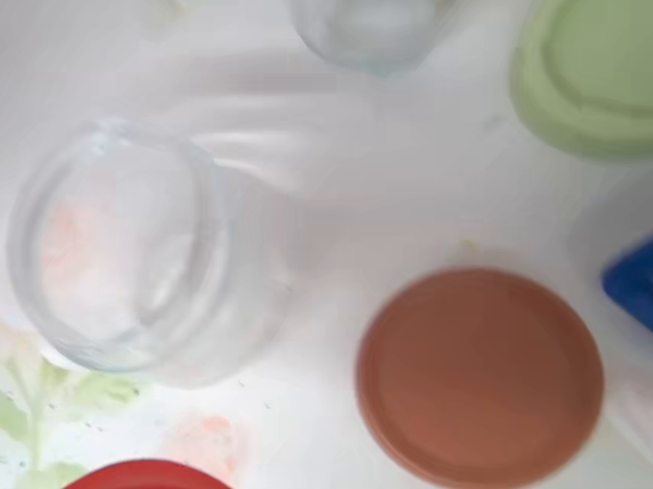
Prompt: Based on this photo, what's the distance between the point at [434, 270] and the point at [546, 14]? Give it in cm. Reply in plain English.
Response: Taking depth into account, the point at [434, 270] and the point at [546, 14] are 11.3 centimetres apart.

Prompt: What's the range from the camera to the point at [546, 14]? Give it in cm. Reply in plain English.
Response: The camera is separated from the point at [546, 14] by 28.2 centimetres.

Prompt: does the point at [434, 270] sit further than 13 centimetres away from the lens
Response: Yes.

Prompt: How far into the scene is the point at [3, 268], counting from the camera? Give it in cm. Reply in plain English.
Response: The distance from the camera to the point at [3, 268] is 27.8 centimetres.

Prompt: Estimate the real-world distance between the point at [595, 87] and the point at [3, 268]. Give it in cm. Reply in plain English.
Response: The distance of the point at [595, 87] from the point at [3, 268] is about 30.3 centimetres.

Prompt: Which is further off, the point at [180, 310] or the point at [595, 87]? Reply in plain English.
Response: Comparing how far the point at [180, 310] and the point at [595, 87] are from the camera, the farther is the point at [595, 87].

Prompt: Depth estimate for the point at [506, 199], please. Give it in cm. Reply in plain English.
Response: Seen from the camera, the point at [506, 199] lies at a depth of 26.1 centimetres.

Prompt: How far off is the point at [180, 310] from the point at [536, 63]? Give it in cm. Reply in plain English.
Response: Taking depth into account, the point at [536, 63] and the point at [180, 310] are 19.0 centimetres apart.

